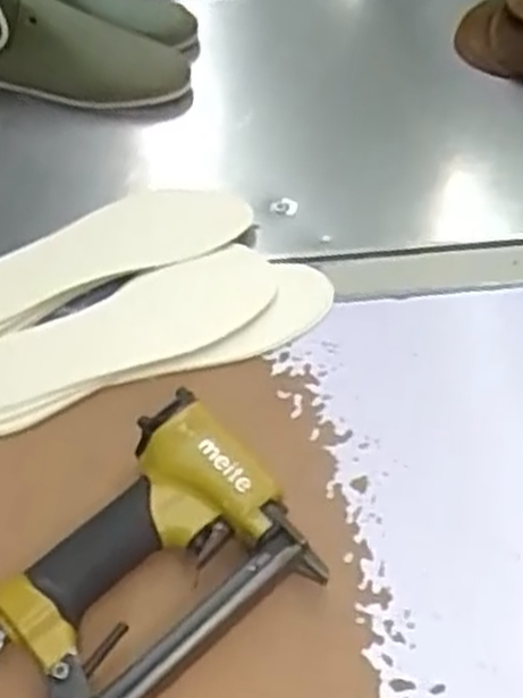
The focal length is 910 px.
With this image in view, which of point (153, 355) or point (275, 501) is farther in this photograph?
point (153, 355)

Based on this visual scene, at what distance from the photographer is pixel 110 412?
588 millimetres

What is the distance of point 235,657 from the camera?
508 mm

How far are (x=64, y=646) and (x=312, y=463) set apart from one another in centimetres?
18.6

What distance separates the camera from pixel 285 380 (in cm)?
62.3

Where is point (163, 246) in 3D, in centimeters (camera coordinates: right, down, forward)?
(-7.3, -7.6, 67.2)

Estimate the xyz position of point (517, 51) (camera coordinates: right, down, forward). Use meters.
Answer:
(0.225, -0.260, 0.784)

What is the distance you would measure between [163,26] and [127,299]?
0.994ft

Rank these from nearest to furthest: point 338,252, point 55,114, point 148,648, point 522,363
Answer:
point 148,648 → point 522,363 → point 338,252 → point 55,114

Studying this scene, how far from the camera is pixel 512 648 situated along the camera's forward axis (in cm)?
51.2

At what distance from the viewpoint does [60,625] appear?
493 millimetres

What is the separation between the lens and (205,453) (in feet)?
1.767

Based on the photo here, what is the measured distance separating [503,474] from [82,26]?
523 mm

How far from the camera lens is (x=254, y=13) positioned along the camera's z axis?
880 mm

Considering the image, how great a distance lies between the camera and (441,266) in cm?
67.5

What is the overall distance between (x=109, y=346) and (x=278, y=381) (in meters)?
0.119

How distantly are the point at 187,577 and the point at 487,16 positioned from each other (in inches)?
22.58

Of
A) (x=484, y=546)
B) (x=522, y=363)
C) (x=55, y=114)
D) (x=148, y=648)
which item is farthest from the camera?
(x=55, y=114)

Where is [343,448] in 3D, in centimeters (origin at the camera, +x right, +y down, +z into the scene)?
(5.3, 6.4, 59.0)

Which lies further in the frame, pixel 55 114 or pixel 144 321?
pixel 55 114

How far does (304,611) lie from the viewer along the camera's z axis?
52.6cm

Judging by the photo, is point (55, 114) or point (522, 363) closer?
point (522, 363)

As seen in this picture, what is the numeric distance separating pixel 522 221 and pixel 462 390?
17.8 cm
